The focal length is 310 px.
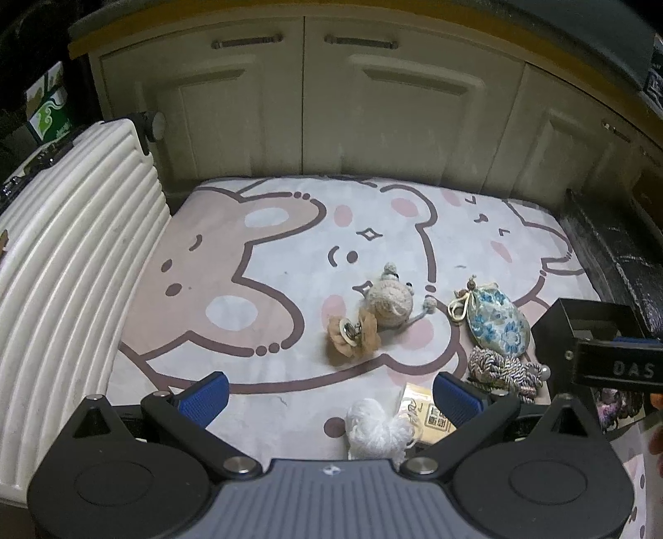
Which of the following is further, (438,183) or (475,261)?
(438,183)

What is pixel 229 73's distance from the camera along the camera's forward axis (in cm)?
34.5

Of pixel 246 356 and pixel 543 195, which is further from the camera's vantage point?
pixel 543 195

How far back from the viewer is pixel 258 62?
1.103 ft

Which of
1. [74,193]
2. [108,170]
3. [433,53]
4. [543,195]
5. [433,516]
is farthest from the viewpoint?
[543,195]

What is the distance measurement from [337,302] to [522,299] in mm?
260

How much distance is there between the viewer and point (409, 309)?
301 mm

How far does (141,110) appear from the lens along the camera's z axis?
1.205 ft

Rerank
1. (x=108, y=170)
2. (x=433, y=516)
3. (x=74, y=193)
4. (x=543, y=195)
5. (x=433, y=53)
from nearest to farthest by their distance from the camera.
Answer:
(x=433, y=516) < (x=74, y=193) < (x=108, y=170) < (x=433, y=53) < (x=543, y=195)

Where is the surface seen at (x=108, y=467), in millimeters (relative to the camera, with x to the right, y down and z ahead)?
(-50, 37, 50)

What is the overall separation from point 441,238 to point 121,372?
0.456m

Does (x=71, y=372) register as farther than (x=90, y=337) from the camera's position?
No

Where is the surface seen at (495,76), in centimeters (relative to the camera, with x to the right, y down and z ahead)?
(25.4, -34.9, 32.8)

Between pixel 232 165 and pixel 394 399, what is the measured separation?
1.476ft

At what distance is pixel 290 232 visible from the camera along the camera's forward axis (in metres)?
0.414

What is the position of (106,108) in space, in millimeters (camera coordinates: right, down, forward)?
(-380, -336, 344)

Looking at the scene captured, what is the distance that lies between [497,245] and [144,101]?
61.7 cm

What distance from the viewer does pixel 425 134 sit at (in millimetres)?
435

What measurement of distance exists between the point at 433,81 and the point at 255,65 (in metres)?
0.261

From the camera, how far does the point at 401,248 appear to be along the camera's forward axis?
40.5 centimetres

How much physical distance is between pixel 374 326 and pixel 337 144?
1.088ft

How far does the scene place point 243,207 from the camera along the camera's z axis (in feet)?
1.449

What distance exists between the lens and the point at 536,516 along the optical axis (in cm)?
3.8
